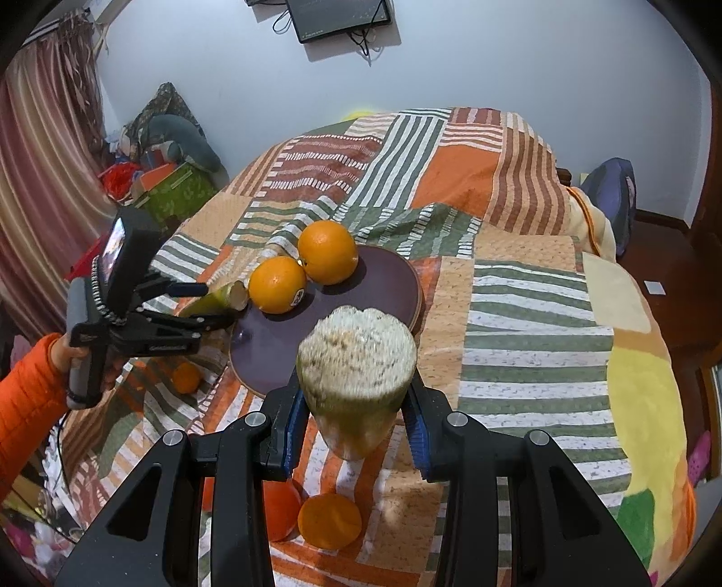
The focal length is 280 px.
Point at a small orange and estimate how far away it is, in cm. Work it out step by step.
Location: (327, 247)
Endpoints: (313, 223), (342, 281)
Apparent size = sqrt((342 - 313)^2 + (281 - 223)^2) = 65 px
Real size ≈ 6.6 cm
Distance = focal length * real size / apparent size = 280 * 6.6 / 65 = 28.4 cm
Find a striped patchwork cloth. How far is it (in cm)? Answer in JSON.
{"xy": [535, 333], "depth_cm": 17.7}
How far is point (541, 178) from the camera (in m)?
0.36
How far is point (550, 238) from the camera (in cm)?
24.5
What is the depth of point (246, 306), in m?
0.30
